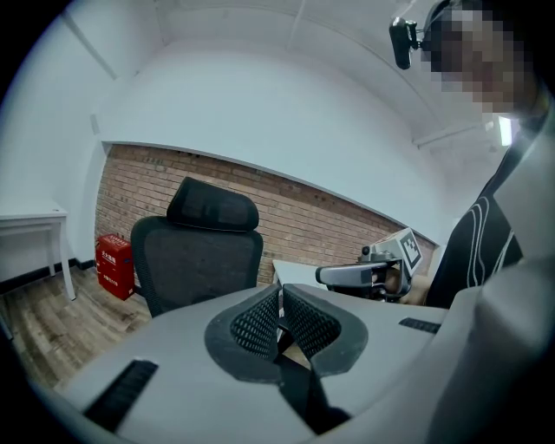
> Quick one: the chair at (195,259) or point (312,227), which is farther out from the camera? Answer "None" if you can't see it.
point (312,227)
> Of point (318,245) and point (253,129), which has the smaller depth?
point (253,129)
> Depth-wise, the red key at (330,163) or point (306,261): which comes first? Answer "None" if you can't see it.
None
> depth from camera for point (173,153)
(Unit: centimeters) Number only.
85.8
